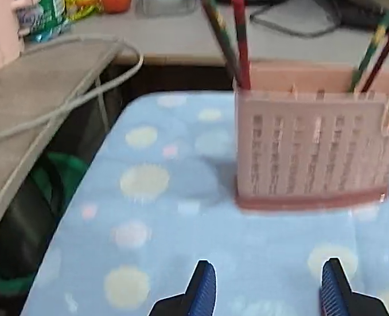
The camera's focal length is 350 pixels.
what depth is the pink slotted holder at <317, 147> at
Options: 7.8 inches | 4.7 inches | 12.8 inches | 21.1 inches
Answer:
12.8 inches
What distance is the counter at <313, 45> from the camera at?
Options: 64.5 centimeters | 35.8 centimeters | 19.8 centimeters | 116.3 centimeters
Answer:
64.5 centimeters
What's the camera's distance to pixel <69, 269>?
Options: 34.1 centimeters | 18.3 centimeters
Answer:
34.1 centimeters
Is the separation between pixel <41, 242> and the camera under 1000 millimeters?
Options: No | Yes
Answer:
Yes
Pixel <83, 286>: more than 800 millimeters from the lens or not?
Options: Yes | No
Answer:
No
